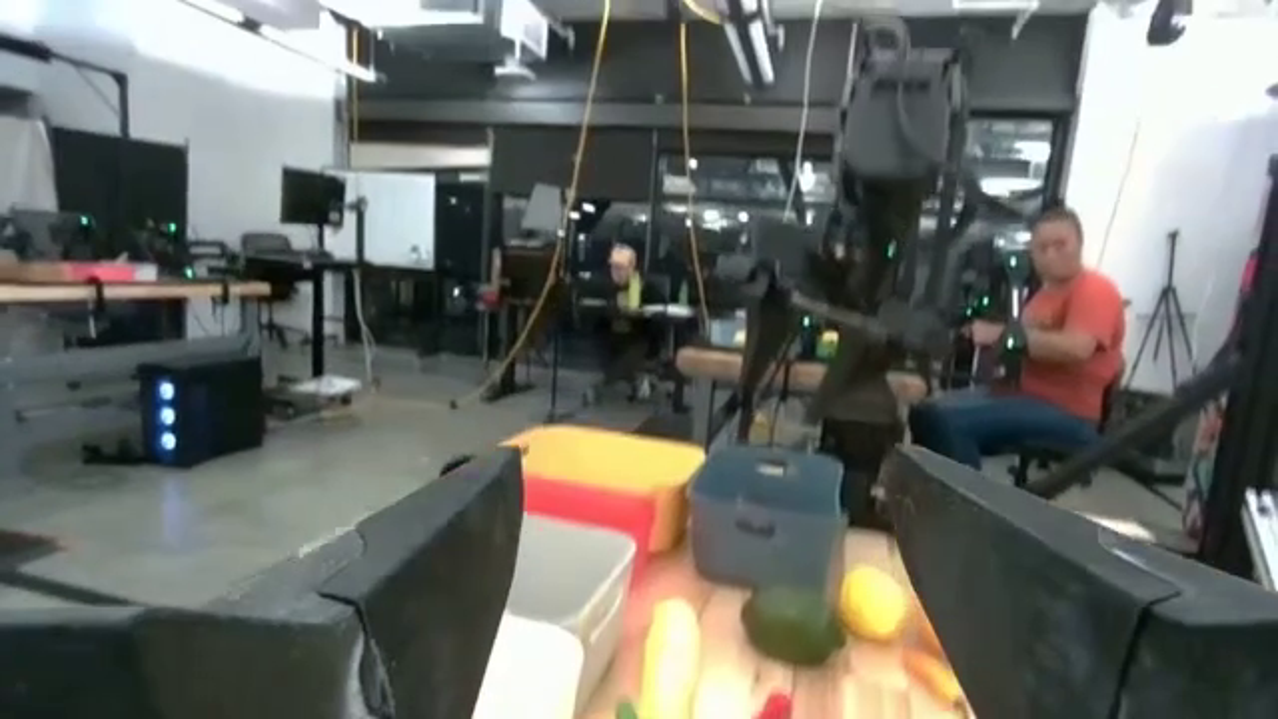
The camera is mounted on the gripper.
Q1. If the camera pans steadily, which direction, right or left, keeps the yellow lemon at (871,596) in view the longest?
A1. right

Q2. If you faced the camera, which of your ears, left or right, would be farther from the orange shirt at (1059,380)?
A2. right

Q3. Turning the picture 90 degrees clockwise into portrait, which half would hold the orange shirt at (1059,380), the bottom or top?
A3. bottom

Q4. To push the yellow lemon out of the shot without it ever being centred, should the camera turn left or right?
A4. left

